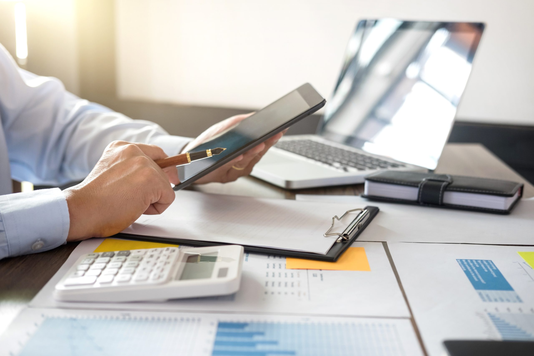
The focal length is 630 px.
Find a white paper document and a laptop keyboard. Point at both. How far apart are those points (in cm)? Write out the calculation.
White paper document: at (275, 289), depth ≈ 47.7 cm
Laptop keyboard: at (334, 156), depth ≈ 83.3 cm
Offset across the image ≈ 13.9 cm
Depth offset = 83.3 - 47.7 = 35.6 cm
Distance = sqrt(offset across the image^2 + depth offset^2) = sqrt(13.9^2 + 35.6^2) = 38.2 cm
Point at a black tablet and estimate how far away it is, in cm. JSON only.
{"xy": [254, 132], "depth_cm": 62.1}
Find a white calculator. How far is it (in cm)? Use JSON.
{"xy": [152, 274], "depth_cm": 46.7}
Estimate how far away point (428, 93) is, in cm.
82.5
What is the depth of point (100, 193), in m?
0.554
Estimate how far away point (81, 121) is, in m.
0.860
